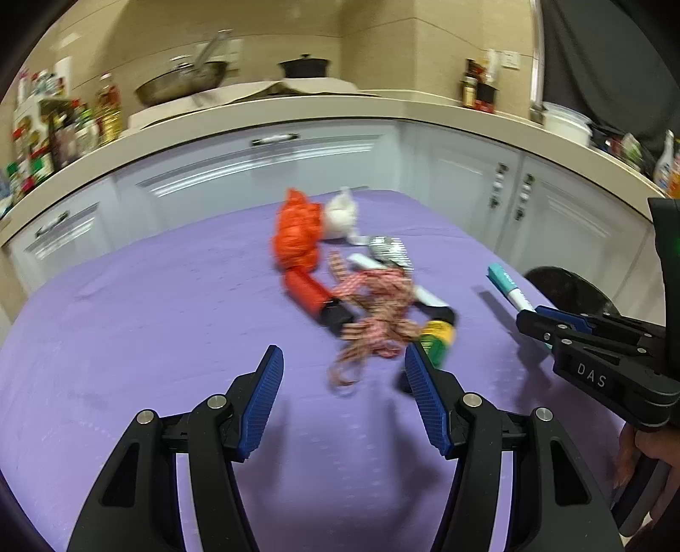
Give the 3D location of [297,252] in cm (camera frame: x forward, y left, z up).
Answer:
(23.3, 4.2, 3.0)

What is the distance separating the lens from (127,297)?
0.216 metres

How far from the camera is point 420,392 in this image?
0.092m

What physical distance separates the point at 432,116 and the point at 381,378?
2.321ft

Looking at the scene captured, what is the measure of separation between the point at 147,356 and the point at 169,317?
46mm

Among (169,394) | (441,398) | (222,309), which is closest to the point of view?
(441,398)

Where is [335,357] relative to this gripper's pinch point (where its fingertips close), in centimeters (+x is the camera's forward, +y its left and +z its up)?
(4.5, 0.6, -1.5)

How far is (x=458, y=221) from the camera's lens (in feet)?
2.238

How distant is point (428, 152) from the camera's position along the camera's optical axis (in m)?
0.671

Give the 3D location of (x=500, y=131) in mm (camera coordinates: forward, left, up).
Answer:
(436, -355, 350)

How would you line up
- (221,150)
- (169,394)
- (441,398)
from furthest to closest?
(221,150) > (169,394) > (441,398)

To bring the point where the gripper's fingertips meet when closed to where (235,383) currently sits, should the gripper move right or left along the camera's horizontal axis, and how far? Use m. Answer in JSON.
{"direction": "left", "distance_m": 0.041}

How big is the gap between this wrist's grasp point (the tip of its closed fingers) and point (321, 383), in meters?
0.043

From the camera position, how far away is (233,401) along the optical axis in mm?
77

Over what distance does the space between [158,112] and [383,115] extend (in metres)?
0.632

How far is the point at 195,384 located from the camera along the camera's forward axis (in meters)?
0.151

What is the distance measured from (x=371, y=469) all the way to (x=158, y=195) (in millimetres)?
632

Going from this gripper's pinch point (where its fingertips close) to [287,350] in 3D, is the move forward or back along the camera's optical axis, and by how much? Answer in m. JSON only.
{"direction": "forward", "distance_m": 0.049}

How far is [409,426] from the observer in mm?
136

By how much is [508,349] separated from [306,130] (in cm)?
62.9

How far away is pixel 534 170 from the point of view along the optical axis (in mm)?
425

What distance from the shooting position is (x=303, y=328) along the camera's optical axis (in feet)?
0.645

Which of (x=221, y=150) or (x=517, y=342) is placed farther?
(x=221, y=150)

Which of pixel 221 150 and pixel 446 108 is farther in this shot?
pixel 446 108

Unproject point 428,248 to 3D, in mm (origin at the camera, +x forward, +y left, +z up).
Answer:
(282, -96, 42)

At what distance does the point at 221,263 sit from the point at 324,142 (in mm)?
508
